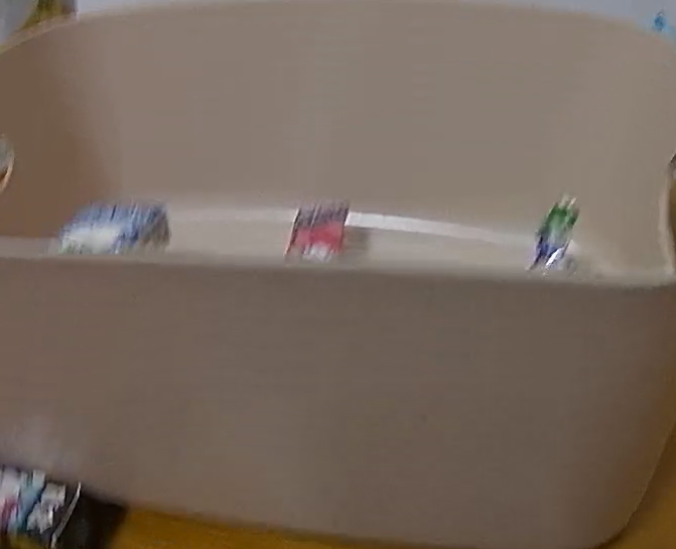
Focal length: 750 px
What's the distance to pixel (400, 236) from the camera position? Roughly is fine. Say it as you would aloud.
thirty-six centimetres
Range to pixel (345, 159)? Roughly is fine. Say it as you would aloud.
thirty-six centimetres
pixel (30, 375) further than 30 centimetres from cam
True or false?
false
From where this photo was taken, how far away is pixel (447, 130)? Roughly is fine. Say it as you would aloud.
thirty-four centimetres
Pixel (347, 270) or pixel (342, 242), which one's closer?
pixel (347, 270)
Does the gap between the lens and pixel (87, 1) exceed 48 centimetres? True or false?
true
